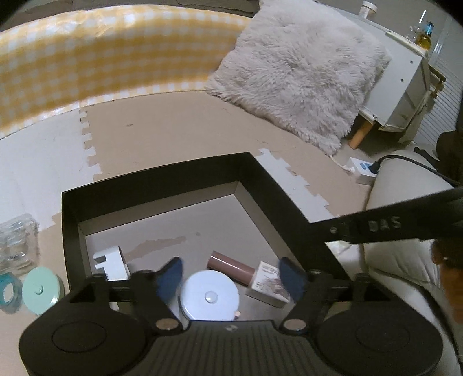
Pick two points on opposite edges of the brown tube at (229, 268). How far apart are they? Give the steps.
True size ≈ 4.4 cm
Edges: (208, 259), (251, 278)
Apparent size = √((251 − 208)² + (278 − 259)²) = 47 px
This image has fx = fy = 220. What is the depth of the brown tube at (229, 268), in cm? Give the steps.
Distance from the camera = focal length × true size ÷ apparent size = 220 × 4.4 ÷ 47 = 20.6 cm
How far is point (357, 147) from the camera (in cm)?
55.6
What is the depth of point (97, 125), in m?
0.313
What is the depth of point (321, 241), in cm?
17.5
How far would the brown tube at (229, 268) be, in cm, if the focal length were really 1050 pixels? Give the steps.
Distance from the camera = focal length × true size ÷ apparent size = 1050 × 4.4 ÷ 47 = 98.3 cm
